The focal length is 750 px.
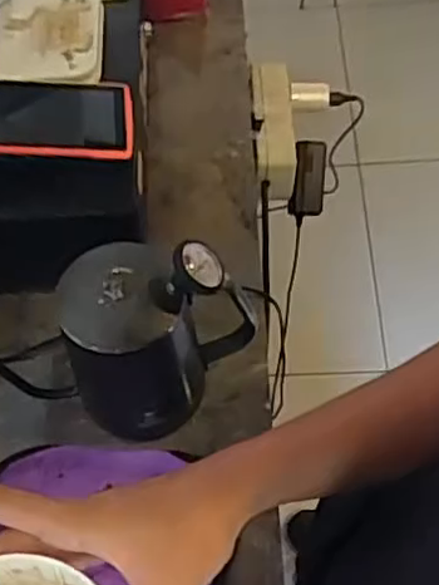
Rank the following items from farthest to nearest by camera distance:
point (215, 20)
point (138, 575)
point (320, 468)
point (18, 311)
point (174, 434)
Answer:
point (215, 20) > point (18, 311) > point (174, 434) > point (320, 468) > point (138, 575)

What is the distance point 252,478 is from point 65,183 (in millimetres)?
316

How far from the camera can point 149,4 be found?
85.0 cm

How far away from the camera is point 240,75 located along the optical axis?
2.786ft

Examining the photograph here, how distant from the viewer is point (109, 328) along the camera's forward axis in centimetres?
49.7

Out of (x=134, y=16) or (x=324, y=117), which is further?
(x=324, y=117)

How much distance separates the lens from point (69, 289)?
19.96 inches

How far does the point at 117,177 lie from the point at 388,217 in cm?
148.8

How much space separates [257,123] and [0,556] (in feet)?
1.803

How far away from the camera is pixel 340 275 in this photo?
6.736ft

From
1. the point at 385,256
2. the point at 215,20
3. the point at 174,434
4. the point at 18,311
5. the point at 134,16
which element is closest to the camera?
the point at 174,434

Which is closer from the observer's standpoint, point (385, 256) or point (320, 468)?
point (320, 468)

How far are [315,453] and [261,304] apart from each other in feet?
0.901

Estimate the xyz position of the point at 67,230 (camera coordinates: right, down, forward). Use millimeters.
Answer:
(-124, -48, 631)

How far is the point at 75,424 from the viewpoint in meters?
0.606

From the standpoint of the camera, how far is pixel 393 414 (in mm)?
399

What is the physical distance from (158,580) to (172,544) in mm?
19

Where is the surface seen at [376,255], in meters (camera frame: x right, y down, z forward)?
(0.408, -0.088, 2.008)

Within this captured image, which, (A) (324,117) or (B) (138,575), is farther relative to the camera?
(A) (324,117)

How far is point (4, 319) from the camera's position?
2.212 ft

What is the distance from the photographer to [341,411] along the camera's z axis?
0.416 m

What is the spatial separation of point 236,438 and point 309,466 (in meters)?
0.202

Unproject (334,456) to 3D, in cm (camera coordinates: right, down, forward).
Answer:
(6.1, 8.7, 39.4)
